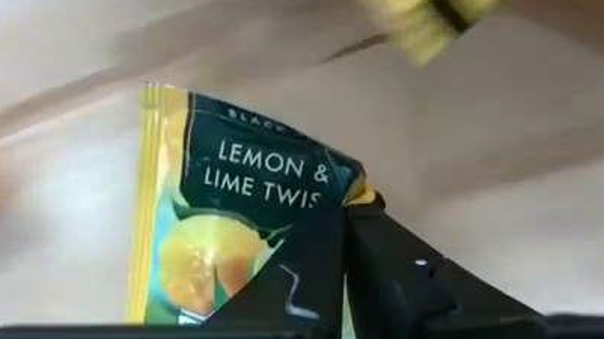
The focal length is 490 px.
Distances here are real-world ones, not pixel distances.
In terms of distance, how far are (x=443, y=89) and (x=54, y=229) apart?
0.387 feet

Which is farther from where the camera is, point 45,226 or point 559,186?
point 45,226

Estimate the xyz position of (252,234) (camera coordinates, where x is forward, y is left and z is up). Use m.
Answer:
(0.115, 0.012, -0.015)

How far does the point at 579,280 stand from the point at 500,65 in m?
0.06

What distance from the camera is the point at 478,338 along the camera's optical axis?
1.95 inches

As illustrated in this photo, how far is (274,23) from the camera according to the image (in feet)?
0.40

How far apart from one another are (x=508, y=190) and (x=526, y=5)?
4.6cm

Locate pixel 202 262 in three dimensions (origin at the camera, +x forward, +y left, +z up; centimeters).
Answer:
(11.8, 2.4, -2.2)

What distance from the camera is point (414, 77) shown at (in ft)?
0.39

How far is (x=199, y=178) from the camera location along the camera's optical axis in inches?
4.58

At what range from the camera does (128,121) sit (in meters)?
0.13

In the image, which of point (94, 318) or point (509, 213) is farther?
point (94, 318)

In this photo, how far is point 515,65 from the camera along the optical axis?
116 millimetres

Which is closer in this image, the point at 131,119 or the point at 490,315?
the point at 490,315

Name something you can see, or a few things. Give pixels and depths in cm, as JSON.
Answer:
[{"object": "green-yellow sachet", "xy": [220, 210], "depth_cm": 11.6}]

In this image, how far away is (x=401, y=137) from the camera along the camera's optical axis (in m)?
0.12

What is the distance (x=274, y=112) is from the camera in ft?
0.42

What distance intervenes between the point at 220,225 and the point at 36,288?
78 mm
